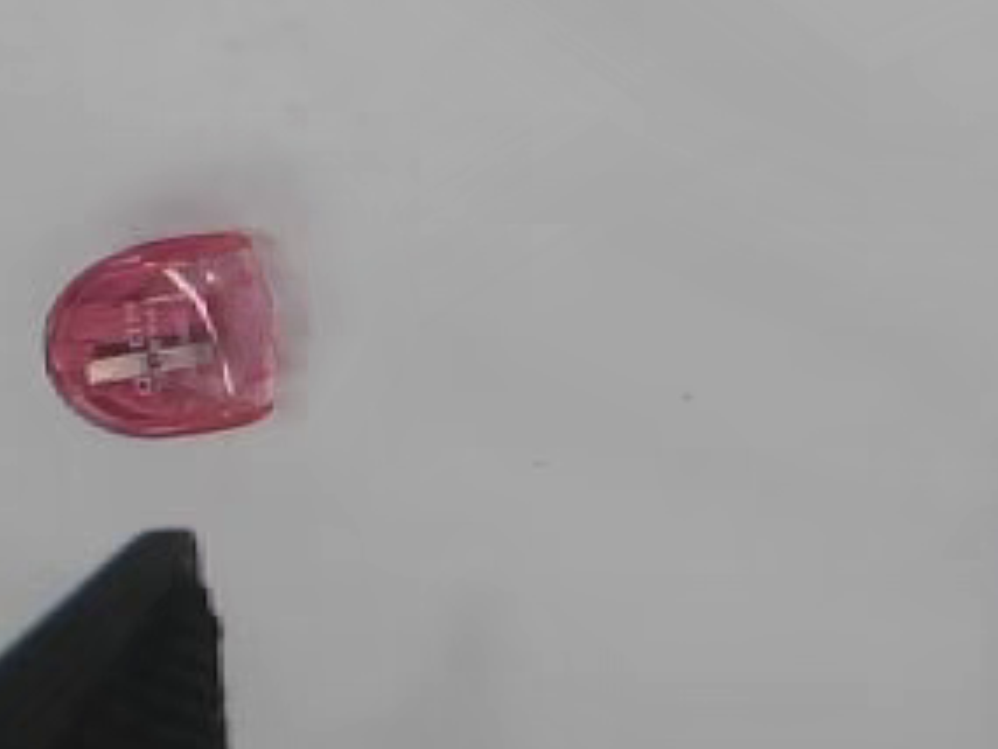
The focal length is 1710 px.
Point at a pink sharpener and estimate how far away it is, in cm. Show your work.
Location: (159, 334)
Opposite edges: (48, 353), (274, 324)
Size in pixels = sqrt((274 - 48)**2 + (353 - 324)**2) = 228 px
Real size ~ 4.1 cm
Distance = focal length * real size / size in pixels = 1710 * 4.1 / 228 = 30.7 cm
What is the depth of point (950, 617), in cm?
34.2
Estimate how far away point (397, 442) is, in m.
0.339
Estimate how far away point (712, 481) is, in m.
0.340
